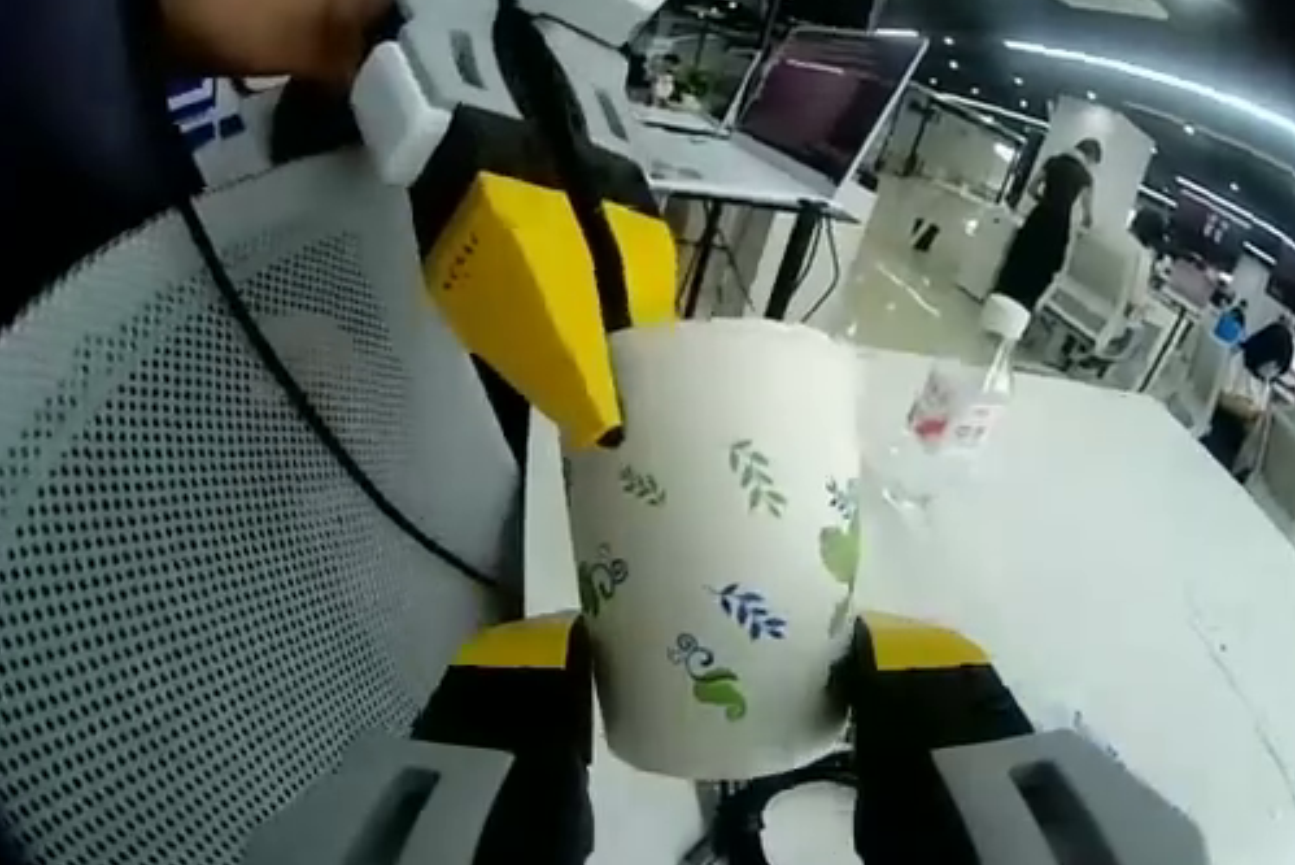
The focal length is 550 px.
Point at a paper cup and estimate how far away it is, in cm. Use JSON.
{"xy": [720, 523], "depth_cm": 8.8}
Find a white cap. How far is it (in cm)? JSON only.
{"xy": [1003, 315], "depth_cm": 33.1}
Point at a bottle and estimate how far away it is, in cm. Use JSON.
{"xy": [938, 445], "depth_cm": 36.2}
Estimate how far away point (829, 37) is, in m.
0.703
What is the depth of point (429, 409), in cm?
23.6
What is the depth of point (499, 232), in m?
0.083
